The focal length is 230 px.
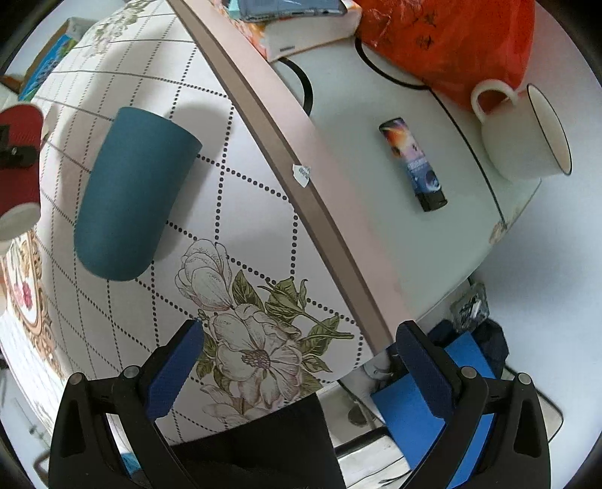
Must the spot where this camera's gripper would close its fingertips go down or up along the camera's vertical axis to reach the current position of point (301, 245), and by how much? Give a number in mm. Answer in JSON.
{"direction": "up", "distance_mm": 45}

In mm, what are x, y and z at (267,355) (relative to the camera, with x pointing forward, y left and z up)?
(174, 26, -79)

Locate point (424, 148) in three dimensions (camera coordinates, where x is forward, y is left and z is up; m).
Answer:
(0.170, -0.113, 0.098)

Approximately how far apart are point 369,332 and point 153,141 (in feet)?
0.664

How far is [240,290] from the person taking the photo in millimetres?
169

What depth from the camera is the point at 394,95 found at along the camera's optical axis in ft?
0.542

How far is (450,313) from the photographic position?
0.483 metres

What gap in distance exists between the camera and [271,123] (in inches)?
6.28

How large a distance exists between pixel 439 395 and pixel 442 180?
0.182 meters

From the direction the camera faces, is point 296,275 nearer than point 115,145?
No

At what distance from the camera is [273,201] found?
0.541ft

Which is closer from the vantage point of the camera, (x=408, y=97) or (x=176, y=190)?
(x=176, y=190)

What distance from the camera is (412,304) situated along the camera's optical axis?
180 millimetres

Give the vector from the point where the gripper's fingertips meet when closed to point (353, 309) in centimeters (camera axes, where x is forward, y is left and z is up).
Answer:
(4.5, -4.0, -0.4)

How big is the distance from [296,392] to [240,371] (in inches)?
2.00

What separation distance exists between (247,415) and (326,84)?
308 mm

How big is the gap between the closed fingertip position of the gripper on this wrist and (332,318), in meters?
0.051

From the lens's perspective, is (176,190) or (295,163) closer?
(176,190)

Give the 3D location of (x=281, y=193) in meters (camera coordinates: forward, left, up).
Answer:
(0.165, 0.013, 0.046)

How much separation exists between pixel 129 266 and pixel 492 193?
13.04 inches

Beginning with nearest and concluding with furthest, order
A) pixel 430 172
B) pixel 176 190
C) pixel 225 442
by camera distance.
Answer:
pixel 176 190, pixel 430 172, pixel 225 442

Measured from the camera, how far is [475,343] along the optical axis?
16.65 inches

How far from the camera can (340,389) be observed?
3.007 ft

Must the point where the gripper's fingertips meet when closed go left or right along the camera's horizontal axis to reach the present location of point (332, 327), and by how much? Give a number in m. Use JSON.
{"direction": "right", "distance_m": 0.024}

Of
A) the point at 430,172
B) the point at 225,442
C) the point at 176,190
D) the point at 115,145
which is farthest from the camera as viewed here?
the point at 225,442

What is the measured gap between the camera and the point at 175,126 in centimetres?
10.4

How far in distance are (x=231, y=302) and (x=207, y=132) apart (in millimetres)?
136
